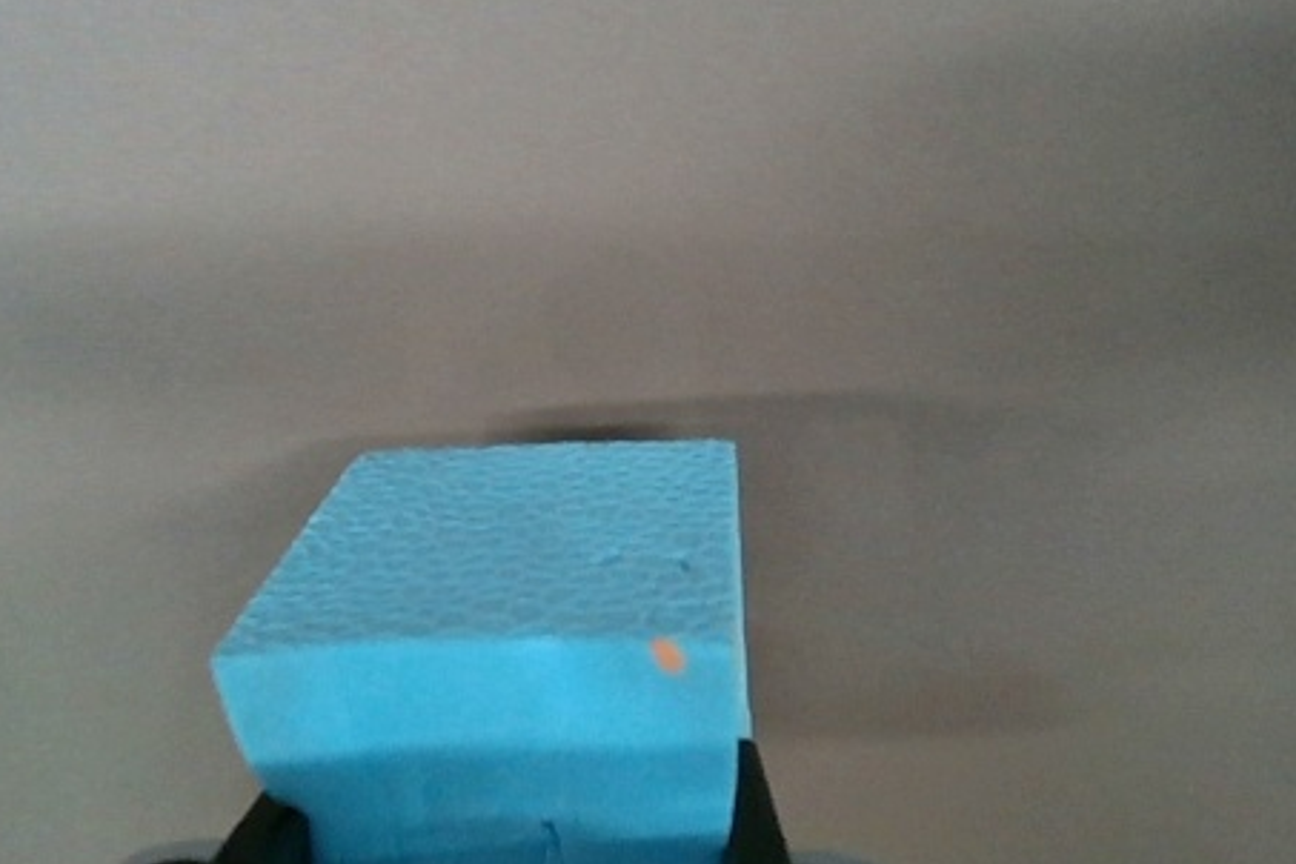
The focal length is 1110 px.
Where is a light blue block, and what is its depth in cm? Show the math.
Position in the image: (482, 673)
Edge pixels: (251, 764), (732, 755)
Apparent size = sqrt((732 - 251)^2 + (764 - 755)^2) = 481 px
Physical size ≈ 5.5 cm
Distance from the camera = focal length * physical size / apparent size = 1110 * 5.5 / 481 = 12.7 cm
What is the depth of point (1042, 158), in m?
0.180
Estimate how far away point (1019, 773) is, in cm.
22.7
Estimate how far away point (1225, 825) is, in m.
0.230
